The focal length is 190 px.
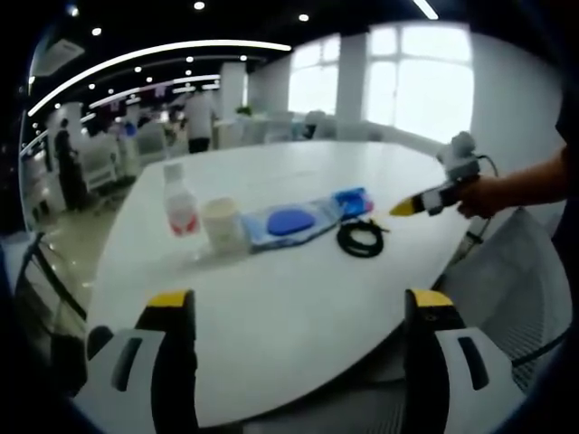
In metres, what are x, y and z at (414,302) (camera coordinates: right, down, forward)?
(0.060, 0.046, 0.078)

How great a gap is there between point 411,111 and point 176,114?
3406 millimetres

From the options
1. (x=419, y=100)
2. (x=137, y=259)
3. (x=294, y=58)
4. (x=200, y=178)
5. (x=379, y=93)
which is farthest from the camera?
(x=294, y=58)

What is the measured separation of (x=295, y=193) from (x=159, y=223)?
0.394 m

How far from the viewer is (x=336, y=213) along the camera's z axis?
445 millimetres

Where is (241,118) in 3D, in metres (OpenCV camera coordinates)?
(-1.024, -1.699, 3.094)

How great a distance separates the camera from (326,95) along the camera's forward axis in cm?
329.2

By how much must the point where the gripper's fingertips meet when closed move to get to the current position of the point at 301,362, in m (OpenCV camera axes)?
(0.007, 0.126, 0.052)

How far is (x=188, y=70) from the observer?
396.2 centimetres

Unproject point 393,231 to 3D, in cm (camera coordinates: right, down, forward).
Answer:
(23.2, 4.5, 42.6)

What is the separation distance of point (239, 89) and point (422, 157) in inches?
207.41

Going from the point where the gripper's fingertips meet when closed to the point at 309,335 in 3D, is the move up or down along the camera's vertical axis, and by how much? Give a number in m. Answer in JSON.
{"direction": "down", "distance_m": 0.108}

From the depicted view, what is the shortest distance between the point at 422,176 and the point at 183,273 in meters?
1.094

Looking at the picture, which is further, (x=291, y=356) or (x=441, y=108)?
(x=441, y=108)

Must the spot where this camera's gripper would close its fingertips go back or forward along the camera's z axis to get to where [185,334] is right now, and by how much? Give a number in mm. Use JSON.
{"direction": "back", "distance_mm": 63}

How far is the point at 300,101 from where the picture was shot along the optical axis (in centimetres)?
394.8

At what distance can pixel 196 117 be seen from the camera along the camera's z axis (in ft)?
7.224

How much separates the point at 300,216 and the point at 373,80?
10.030 feet

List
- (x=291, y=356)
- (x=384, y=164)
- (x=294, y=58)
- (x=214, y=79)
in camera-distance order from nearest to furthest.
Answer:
(x=291, y=356) → (x=384, y=164) → (x=294, y=58) → (x=214, y=79)

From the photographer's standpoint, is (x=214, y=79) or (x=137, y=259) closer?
(x=137, y=259)

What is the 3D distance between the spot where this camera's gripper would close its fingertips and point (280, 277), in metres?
0.183

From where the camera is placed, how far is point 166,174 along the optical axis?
0.233 m

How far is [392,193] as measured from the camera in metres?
0.631

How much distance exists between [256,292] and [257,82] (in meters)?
6.653

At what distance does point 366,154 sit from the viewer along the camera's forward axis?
3.843 feet

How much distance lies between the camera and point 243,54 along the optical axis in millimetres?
3860

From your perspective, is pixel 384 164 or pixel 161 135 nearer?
pixel 384 164
